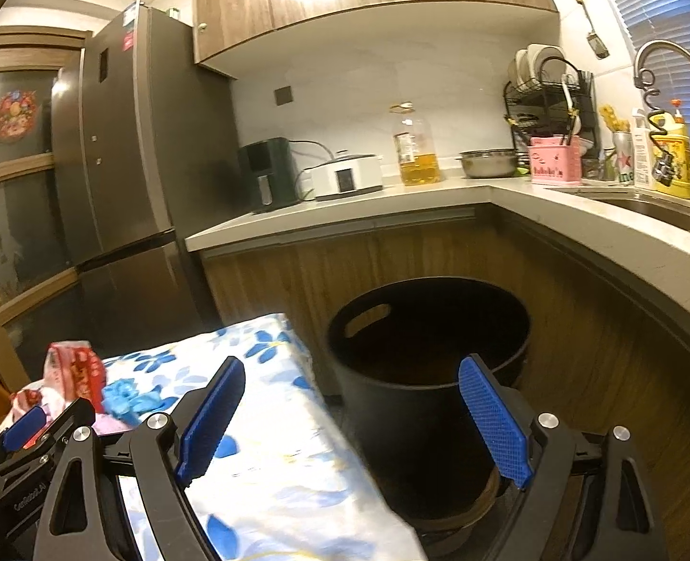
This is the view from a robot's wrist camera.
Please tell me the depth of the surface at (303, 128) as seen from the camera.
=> Its depth is about 1267 millimeters.
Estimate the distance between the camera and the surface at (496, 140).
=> 1148 millimeters.
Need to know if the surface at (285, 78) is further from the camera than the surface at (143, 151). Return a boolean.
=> True
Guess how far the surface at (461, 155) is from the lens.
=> That's 1067 millimeters.
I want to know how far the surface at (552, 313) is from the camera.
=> Depth: 471 millimeters.
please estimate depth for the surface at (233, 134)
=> Roughly 1262 millimeters from the viewpoint.
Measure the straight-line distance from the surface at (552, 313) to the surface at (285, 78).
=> approx 1454 millimeters
